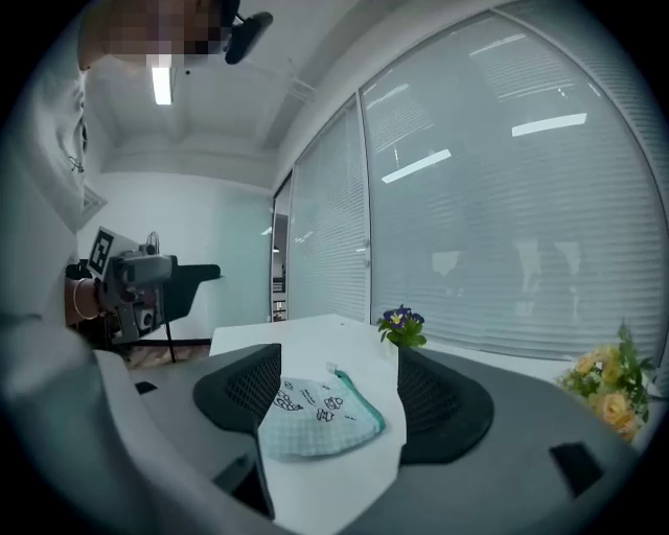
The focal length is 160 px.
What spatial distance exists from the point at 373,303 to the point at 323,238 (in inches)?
22.30

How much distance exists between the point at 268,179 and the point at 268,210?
580mm

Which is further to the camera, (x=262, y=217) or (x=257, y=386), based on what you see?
(x=262, y=217)

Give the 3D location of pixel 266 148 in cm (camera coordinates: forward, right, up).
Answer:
(230.0, -124.4, 212.4)

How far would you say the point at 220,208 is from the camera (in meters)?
1.898

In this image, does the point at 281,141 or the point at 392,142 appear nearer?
the point at 392,142

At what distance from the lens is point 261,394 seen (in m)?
0.066

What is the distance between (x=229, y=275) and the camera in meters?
1.945

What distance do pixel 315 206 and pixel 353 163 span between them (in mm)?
456

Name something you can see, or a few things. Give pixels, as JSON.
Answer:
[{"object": "pouch", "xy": [313, 418]}]

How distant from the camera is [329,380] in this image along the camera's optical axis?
0.938ft

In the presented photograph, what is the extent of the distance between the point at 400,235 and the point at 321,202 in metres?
0.718

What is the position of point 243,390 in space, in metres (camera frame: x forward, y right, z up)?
(0.054, -0.042, -0.055)

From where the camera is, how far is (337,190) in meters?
0.948

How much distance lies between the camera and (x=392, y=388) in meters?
0.255

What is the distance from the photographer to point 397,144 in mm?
581

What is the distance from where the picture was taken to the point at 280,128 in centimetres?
202.5

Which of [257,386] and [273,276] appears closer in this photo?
[257,386]
